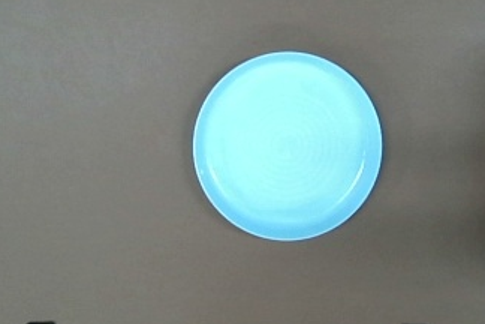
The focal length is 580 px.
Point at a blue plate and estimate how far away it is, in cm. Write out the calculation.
Position in the image: (288, 144)
Opposite edges: (287, 51), (287, 239)
Apparent span = 239 − 51 = 188 px
Physical span ≈ 18.6 cm
Depth = focal length × physical span / apparent span = 580 × 18.6 / 188 = 57.4 cm
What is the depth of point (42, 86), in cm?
58.0
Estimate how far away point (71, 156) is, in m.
0.586
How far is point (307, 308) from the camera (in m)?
0.602
